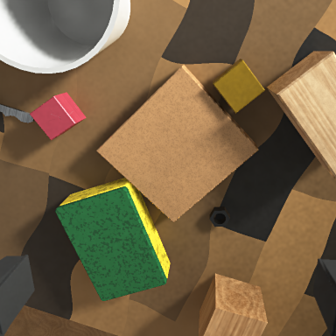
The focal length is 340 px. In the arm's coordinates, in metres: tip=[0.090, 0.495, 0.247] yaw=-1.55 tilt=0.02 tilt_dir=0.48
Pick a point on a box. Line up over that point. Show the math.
Box: at (178, 145)
Going straight down, the gripper lands at: (196, 142)
Gap right in the picture ~ -0.014 m
Gap up in the picture ~ -0.003 m
Picture right, in the arm's axes = (cos(yaw), sin(yaw)) = (cos(-1.55), sin(-1.55)) = (0.021, -1.000)
Picture up, in the arm's axes = (-sin(yaw), cos(yaw)) = (1.000, 0.021)
Move = gap right * picture right + gap up * picture up = -0.014 * (0.021, -1.000) + (-0.003) * (1.000, 0.021) = (-0.003, 0.014) m
Target = tip + move = (0.090, 0.495) + (-0.003, 0.014) = (0.087, 0.509) m
Length of the move = sqrt((-0.003)**2 + 0.014**2) = 0.014 m
Already lined up (within 0.02 m)? 0.014 < 0.02, so yes
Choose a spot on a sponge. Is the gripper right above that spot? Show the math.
Sponge: at (115, 239)
Going straight down, the gripper lands at: (196, 142)
Gap right in the picture ~ -0.068 m
Gap up in the picture ~ -0.083 m
Picture right, in the arm's axes = (cos(yaw), sin(yaw)) = (cos(-1.55), sin(-1.55)) = (0.021, -1.000)
Picture up, in the arm's axes = (-sin(yaw), cos(yaw)) = (1.000, 0.021)
Move = gap right * picture right + gap up * picture up = -0.068 * (0.021, -1.000) + (-0.083) * (1.000, 0.021) = (-0.084, 0.066) m
Target = tip + move = (0.090, 0.495) + (-0.084, 0.066) = (0.006, 0.561) m
Length of the move = sqrt((-0.084)**2 + 0.066**2) = 0.107 m
Lined up (within 0.02 m)? 0.107 >= 0.02, so no
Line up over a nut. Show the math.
Nut: at (219, 221)
Going straight down, the gripper lands at: (196, 142)
Gap right in the picture ~ 0.021 m
Gap up in the picture ~ -0.078 m
Picture right, in the arm's axes = (cos(yaw), sin(yaw)) = (cos(-1.55), sin(-1.55)) = (0.021, -1.000)
Picture up, in the arm's axes = (-sin(yaw), cos(yaw)) = (1.000, 0.021)
Move = gap right * picture right + gap up * picture up = 0.021 * (0.021, -1.000) + (-0.078) * (1.000, 0.021) = (-0.078, -0.023) m
Target = tip + move = (0.090, 0.495) + (-0.078, -0.023) = (0.012, 0.472) m
Length of the move = sqrt((-0.078)**2 + (-0.023)**2) = 0.081 m
Already lined up (within 0.02 m)? 0.081 >= 0.02, so no
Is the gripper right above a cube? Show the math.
Cube: at (232, 309)
Going straight down, the gripper lands at: (196, 142)
Gap right in the picture ~ 0.033 m
Gap up in the picture ~ -0.143 m
Picture right, in the arm's axes = (cos(yaw), sin(yaw)) = (cos(-1.55), sin(-1.55)) = (0.021, -1.000)
Picture up, in the arm's axes = (-sin(yaw), cos(yaw)) = (1.000, 0.021)
Move = gap right * picture right + gap up * picture up = 0.033 * (0.021, -1.000) + (-0.143) * (1.000, 0.021) = (-0.142, -0.036) m
Target = tip + move = (0.090, 0.495) + (-0.142, -0.036) = (-0.052, 0.459) m
Length of the move = sqrt((-0.142)**2 + (-0.036)**2) = 0.146 m
Lined up (within 0.02 m)? 0.146 >= 0.02, so no
